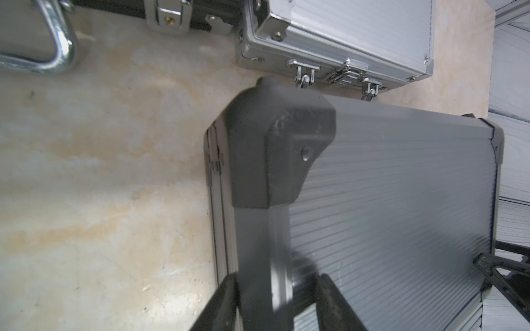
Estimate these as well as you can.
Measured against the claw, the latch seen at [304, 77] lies right.
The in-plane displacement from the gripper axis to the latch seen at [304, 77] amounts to 0.032 metres right and 0.082 metres up.
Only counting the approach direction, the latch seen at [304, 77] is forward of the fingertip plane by 0.116 metres.
